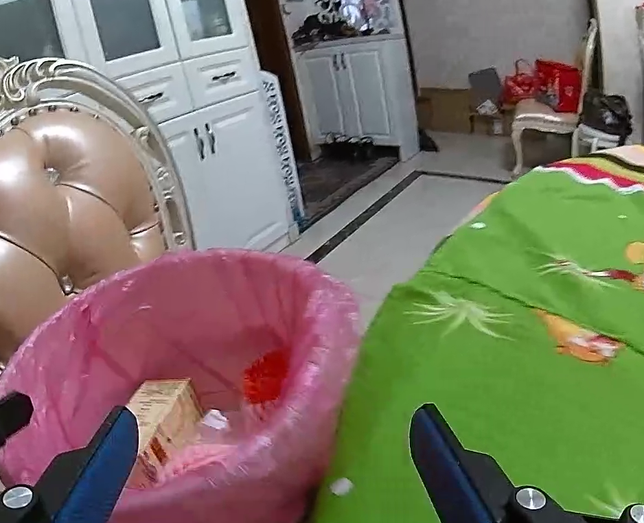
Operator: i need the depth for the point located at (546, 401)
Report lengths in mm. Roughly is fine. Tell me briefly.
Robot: The camera is 203 mm from the point located at (546, 401).
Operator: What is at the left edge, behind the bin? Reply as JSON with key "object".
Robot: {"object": "tufted chair"}
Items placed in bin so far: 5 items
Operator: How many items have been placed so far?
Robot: 5 items
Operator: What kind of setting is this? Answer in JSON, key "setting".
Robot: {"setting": "home interior"}
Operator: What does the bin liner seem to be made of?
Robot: It seems to be made of thin plastic.
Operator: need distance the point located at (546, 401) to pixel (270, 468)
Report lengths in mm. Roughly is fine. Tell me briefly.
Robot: approx 154 mm
